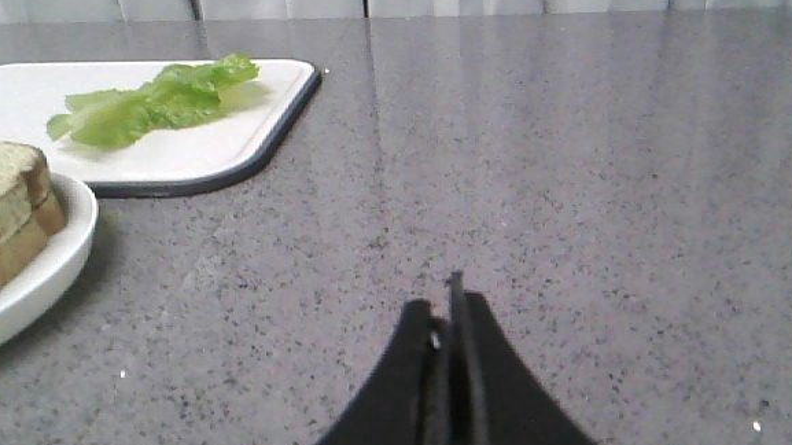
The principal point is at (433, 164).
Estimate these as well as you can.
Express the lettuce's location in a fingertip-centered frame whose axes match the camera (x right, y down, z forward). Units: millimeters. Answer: (-176, -77, 352)
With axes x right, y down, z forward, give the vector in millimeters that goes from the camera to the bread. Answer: (-189, 23, 321)
